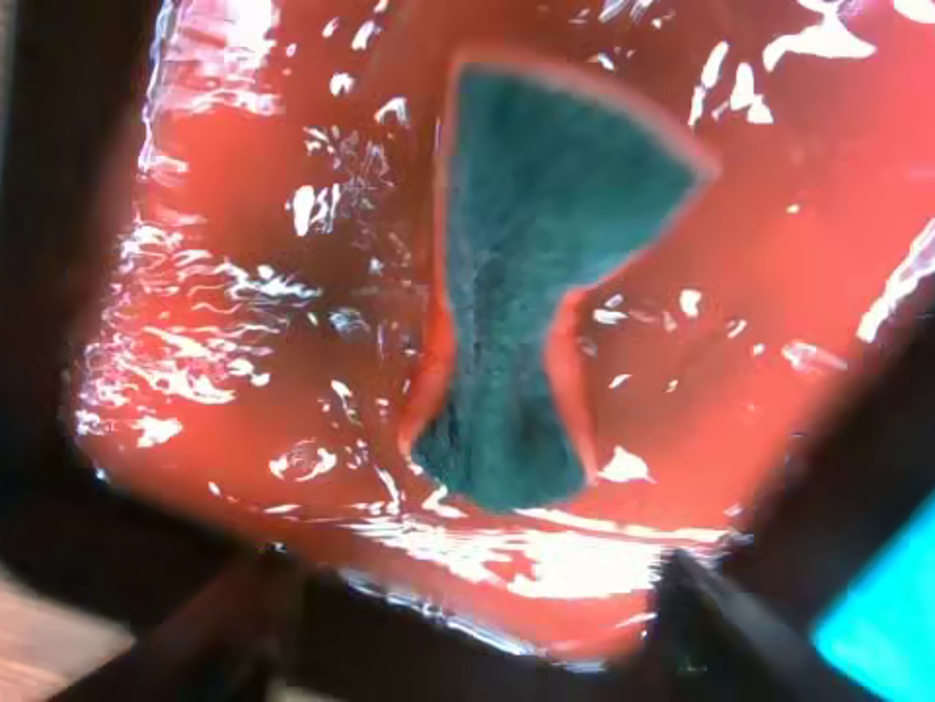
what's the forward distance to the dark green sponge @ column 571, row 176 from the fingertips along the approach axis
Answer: About 0.068 m.
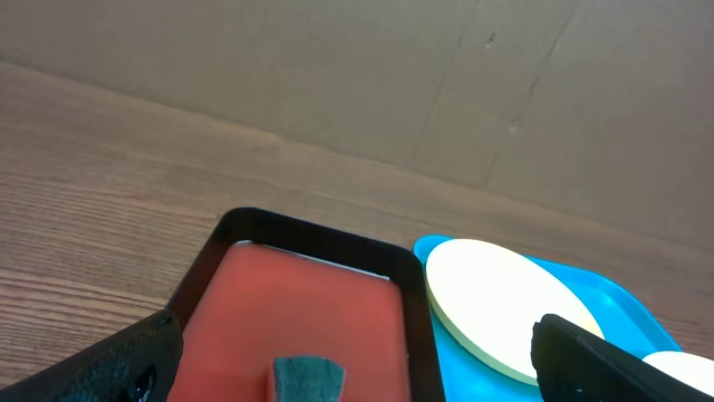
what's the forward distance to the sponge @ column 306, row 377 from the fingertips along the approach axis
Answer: About 0.082 m.
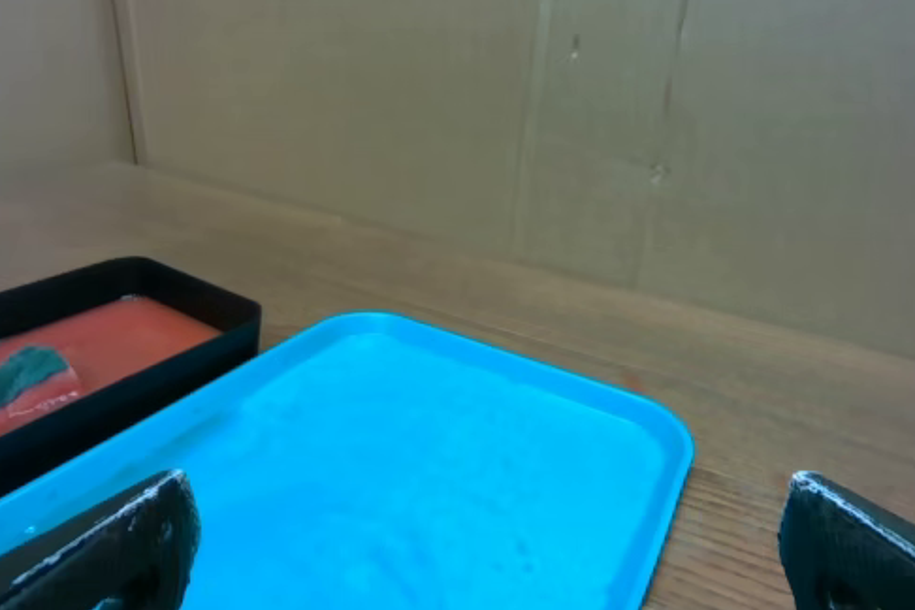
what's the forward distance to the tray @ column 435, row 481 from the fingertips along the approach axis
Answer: About 0.202 m.
